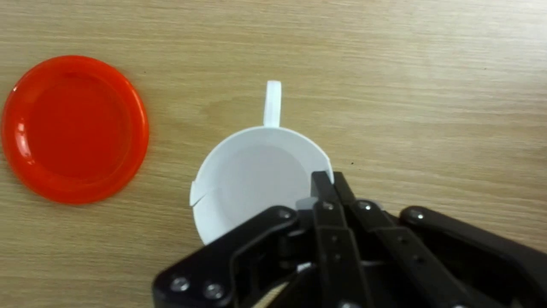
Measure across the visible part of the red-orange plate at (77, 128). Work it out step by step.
True size ≈ 13.7 cm
Edge pixels: (75, 55), (75, 204)
Apparent size = 204 - 55 = 149 px
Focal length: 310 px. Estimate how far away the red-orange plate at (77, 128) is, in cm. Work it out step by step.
Distance from the camera = focal length * true size / apparent size = 310 * 13.7 / 149 = 28.5 cm
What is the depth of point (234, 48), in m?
0.296
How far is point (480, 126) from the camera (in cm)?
29.1
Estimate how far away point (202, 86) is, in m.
0.296
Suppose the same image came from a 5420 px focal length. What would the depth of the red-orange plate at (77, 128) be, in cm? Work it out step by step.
Distance from the camera = focal length * true size / apparent size = 5420 * 13.7 / 149 = 498.3 cm
